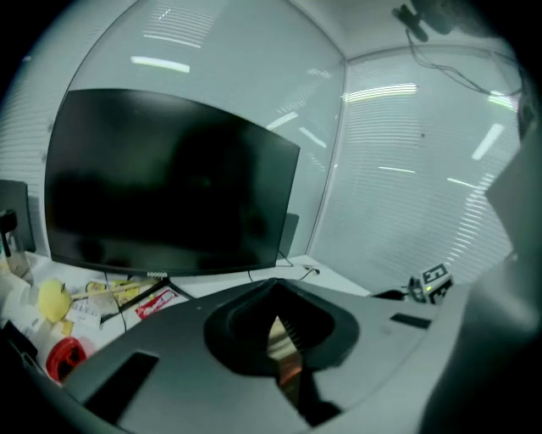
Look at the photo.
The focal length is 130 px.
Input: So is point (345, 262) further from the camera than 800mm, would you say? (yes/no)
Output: No
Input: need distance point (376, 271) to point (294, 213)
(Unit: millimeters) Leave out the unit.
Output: 514
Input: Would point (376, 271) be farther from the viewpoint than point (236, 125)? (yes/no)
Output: Yes
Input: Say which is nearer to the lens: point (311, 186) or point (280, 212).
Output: point (280, 212)
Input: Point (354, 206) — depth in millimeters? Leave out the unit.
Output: 622
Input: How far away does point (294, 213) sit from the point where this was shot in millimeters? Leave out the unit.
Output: 653
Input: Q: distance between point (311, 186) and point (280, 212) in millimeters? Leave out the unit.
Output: 408
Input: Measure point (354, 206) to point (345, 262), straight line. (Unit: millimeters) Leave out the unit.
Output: 311
